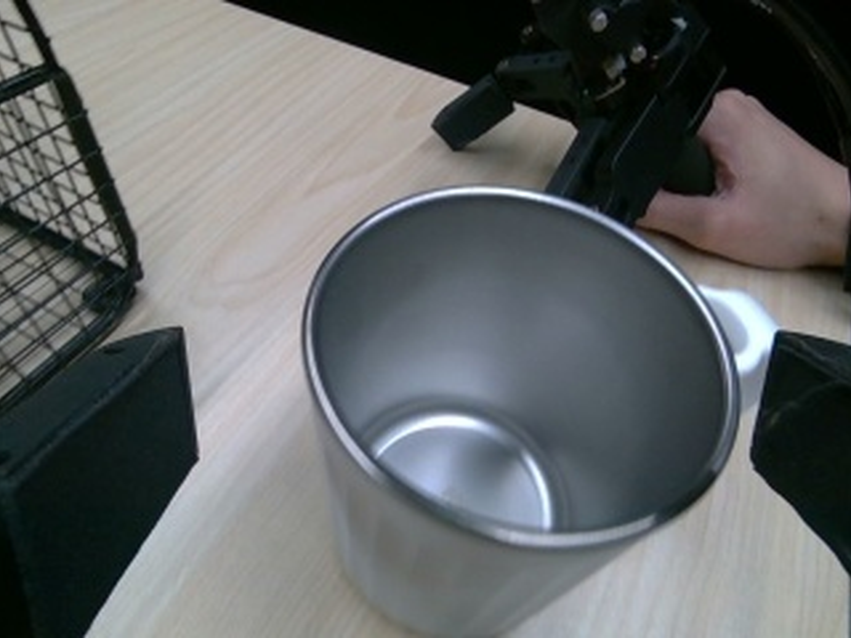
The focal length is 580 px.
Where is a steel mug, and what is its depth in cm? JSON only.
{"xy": [519, 413], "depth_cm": 18.6}
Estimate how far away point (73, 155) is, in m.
0.291
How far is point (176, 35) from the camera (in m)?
0.376
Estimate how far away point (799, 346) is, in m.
0.080
